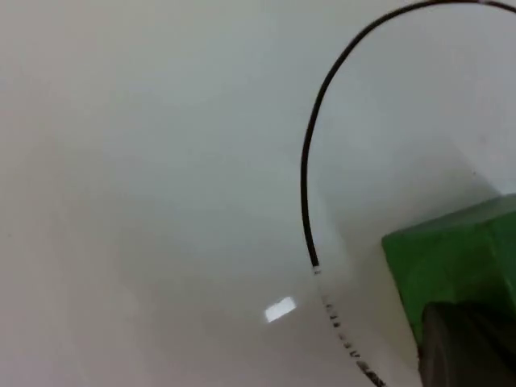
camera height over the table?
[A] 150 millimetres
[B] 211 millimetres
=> A
